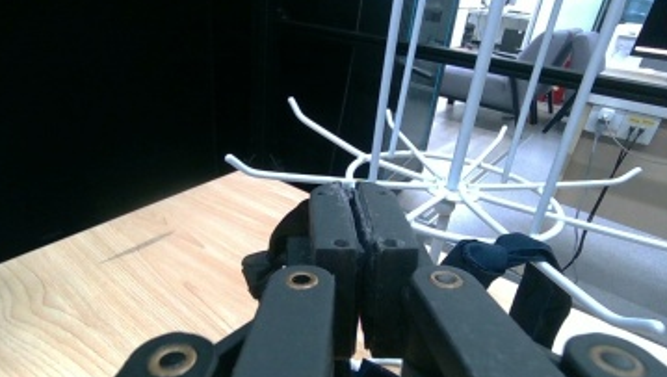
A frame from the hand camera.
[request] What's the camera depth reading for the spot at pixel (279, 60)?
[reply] approximately 146.8 cm
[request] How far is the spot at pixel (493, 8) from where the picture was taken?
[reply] approximately 16.5 cm
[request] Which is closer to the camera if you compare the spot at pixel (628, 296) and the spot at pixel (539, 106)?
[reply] the spot at pixel (628, 296)
